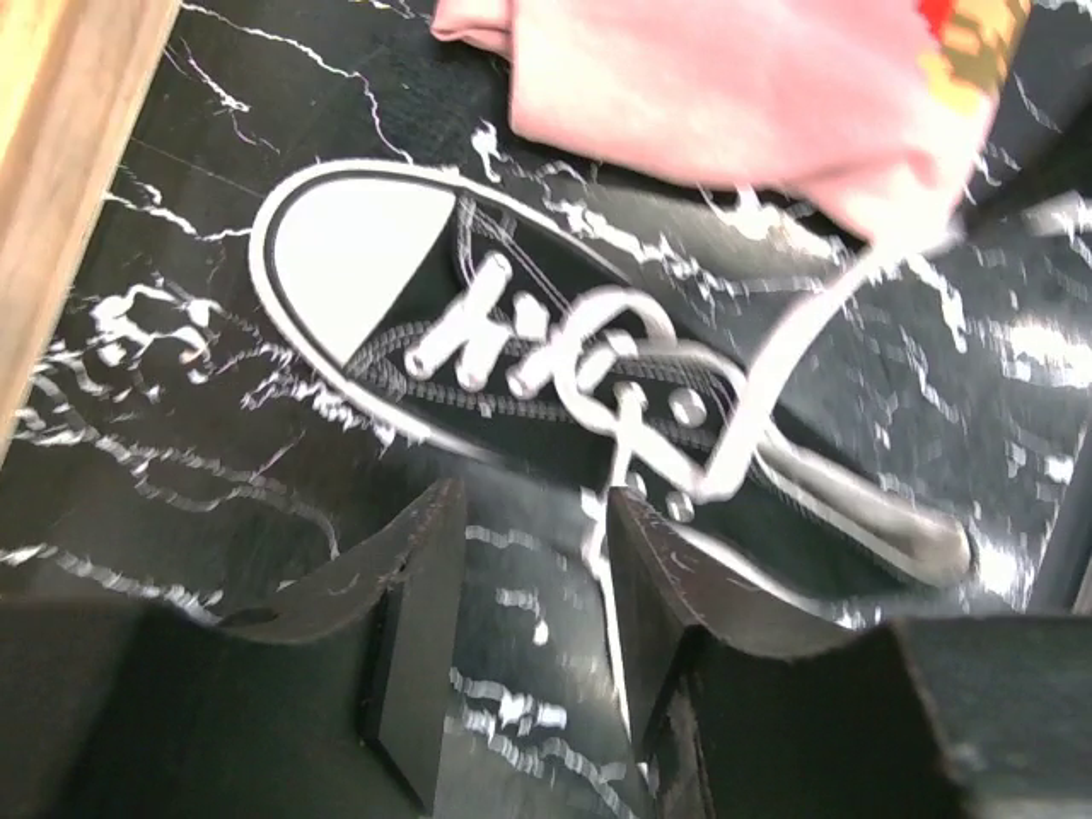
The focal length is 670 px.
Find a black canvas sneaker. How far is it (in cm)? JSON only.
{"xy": [461, 319], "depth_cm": 20.7}
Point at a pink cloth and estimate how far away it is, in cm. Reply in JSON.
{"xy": [831, 103], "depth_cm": 25.0}
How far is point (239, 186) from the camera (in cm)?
24.6
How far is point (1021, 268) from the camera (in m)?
0.289
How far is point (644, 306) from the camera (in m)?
0.207
